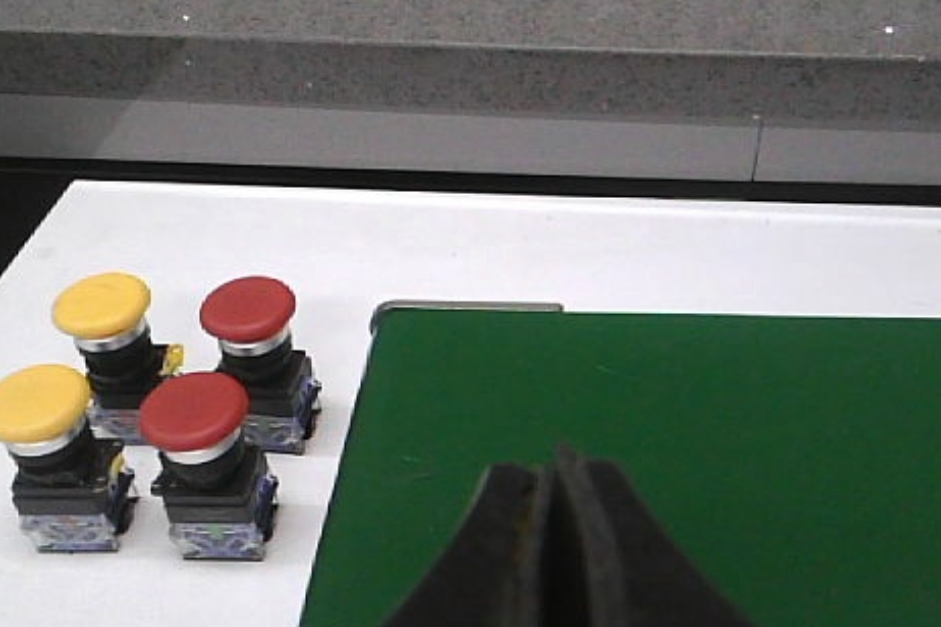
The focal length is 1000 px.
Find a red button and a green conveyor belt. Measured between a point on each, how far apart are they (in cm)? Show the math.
Red button: pixel (247, 312), depth ≈ 40.3 cm
Green conveyor belt: pixel (891, 485), depth ≈ 34.3 cm
Gap across the image ≈ 24.5 cm
Depth gap = 40.3 - 34.3 = 6.0 cm
Straight-line distance = √(gap across the image² + depth gap²) = √(24.5² + 6.0²) = 25.2 cm
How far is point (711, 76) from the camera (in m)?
0.541
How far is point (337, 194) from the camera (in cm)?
60.3
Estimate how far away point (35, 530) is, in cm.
39.4
